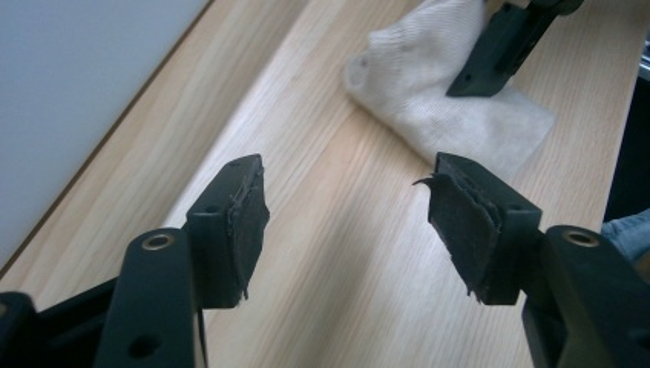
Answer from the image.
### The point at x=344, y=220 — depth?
146 millimetres, roughly.

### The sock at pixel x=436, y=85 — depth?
140 millimetres, roughly.

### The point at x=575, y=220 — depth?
151 millimetres, roughly.

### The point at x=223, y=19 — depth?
174 millimetres, roughly.

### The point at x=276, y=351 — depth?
130 millimetres, roughly.

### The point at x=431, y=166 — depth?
155 millimetres, roughly.

